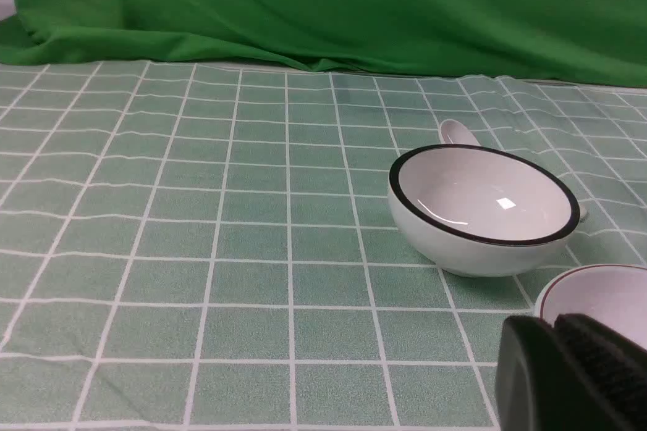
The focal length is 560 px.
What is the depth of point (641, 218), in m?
0.429
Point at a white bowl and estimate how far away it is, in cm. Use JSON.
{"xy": [486, 212], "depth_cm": 36.7}
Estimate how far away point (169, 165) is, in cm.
42.6
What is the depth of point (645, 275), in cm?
30.6
